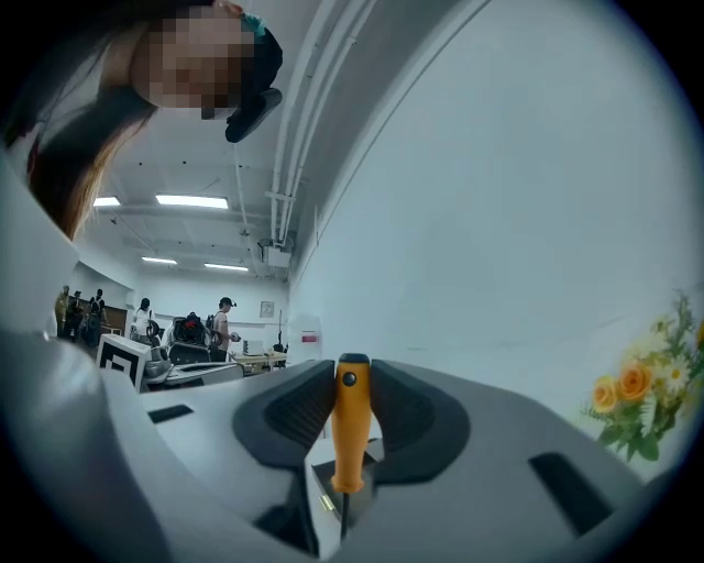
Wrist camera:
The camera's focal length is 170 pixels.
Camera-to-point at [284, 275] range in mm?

4973 millimetres

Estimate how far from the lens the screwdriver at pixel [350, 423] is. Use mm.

96 millimetres

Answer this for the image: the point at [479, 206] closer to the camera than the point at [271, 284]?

yes

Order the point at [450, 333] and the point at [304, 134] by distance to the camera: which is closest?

the point at [450, 333]

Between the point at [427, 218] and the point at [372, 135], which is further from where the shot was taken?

the point at [372, 135]

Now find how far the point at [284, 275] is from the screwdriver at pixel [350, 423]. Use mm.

5339 millimetres

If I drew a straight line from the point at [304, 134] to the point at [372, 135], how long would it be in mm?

732 millimetres

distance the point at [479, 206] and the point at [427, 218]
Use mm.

161 millimetres

